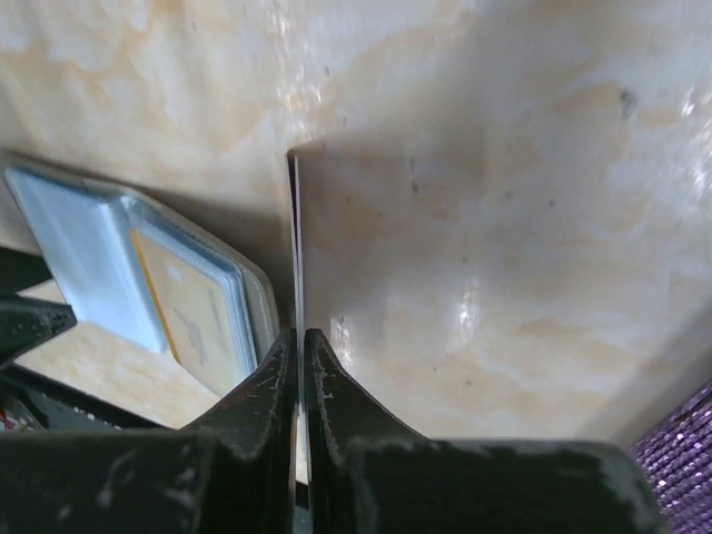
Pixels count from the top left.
Q1. Okay, pixel (461, 85) versus pixel (536, 273): which one's closer to the camera?
A1. In the comparison between pixel (461, 85) and pixel (536, 273), the closer to the camera is pixel (461, 85).

Q2. How far is pixel (461, 85) located from pixel (544, 40)?
A2. From pixel (461, 85) to pixel (544, 40) it is 19 mm.

Q3. Which one's further back, pixel (256, 273) or pixel (477, 204)?
A3. Between pixel (477, 204) and pixel (256, 273), the one that lies farther from the camera is pixel (256, 273).

Q4. Determine whether pixel (544, 40) is located at a distance greater than 230 mm from the camera. True or false?
A4. false

Q5. Please tell me the depth of pixel (245, 327) as seen from the camera.
A5. In this image, the depth of pixel (245, 327) is roughly 175 mm.

Q6. Estimate the camera's range to pixel (503, 63).
A6. Judging by eye, pixel (503, 63) is 108 mm from the camera.

